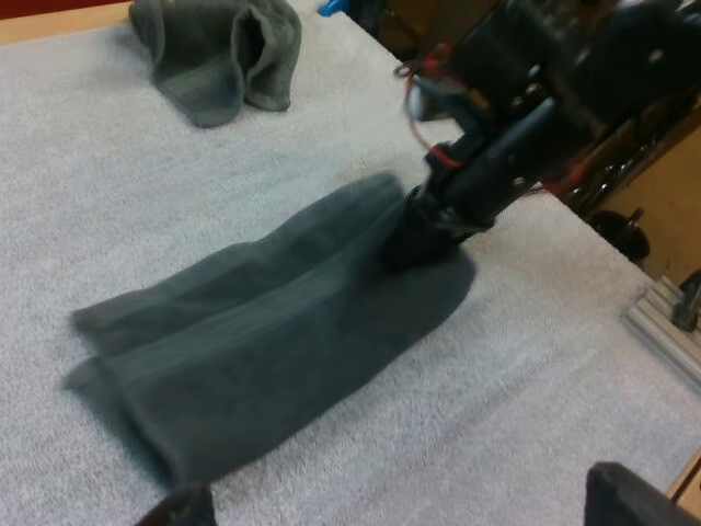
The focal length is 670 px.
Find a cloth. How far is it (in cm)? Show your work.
Location: (222, 54)
Edges: (153, 63), (295, 63)
Span in the image = 295 - 153 = 142 px
Actual span: about 12.5 cm
Depth = focal length * actual span / span in the image = 670 * 12.5 / 142 = 59.0 cm
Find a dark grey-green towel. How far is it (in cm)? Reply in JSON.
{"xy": [220, 358], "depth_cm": 44.8}
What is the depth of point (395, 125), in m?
0.680
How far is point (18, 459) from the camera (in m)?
0.374
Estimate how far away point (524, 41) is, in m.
0.400
